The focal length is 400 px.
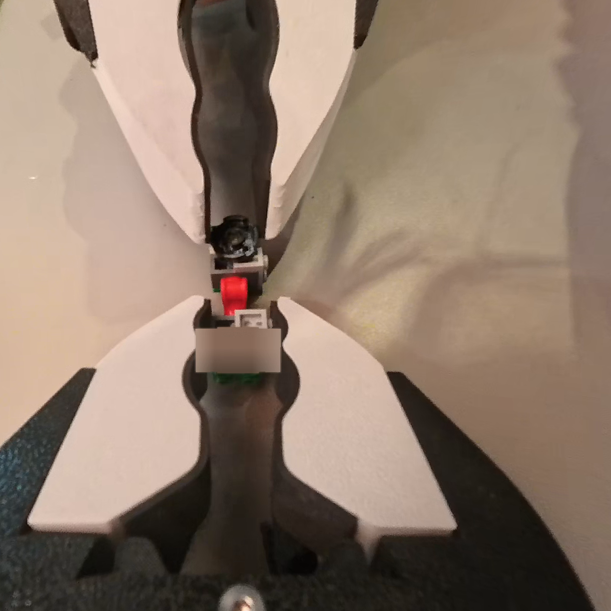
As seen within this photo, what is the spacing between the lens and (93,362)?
134mm

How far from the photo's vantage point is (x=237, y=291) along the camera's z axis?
12.5 centimetres

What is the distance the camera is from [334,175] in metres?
0.170

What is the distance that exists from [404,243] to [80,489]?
136 mm

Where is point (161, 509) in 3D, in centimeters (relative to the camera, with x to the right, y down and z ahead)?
(-2.5, 3.4, 6.2)

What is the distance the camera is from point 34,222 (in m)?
0.150

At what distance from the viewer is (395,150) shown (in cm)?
17.6

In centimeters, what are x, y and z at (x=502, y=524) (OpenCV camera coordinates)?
(3.0, 3.5, 6.8)

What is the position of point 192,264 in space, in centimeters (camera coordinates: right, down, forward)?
(-4.5, -1.6, 15.1)

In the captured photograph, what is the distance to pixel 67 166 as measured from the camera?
0.527ft

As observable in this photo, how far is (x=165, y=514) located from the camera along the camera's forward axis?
0.063 meters

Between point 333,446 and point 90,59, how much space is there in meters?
0.108

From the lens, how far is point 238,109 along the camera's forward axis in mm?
177

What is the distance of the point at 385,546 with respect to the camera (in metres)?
0.062

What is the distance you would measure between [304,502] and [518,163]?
0.162m

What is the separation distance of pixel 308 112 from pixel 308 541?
10.6cm
